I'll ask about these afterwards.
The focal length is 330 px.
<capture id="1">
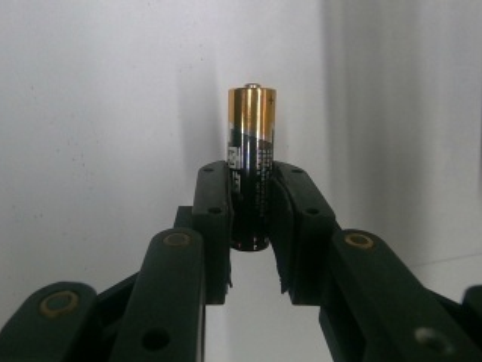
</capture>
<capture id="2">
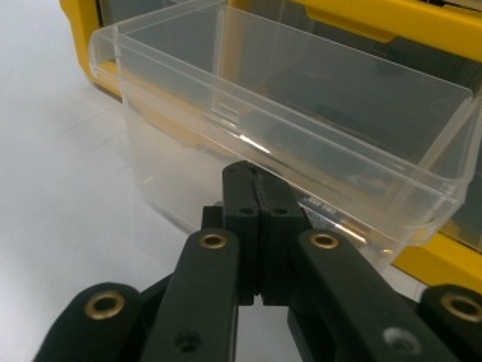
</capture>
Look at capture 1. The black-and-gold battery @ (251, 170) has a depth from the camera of 93 mm.
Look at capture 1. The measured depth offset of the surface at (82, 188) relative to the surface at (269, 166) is 35 mm.
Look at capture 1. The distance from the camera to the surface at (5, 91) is 118 mm.
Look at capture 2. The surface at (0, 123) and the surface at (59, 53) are 110 mm apart.
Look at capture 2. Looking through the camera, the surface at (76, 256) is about 163 mm away.
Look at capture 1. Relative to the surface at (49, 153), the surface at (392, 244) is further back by 29 mm.
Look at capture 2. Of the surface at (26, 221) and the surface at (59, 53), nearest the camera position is the surface at (26, 221).
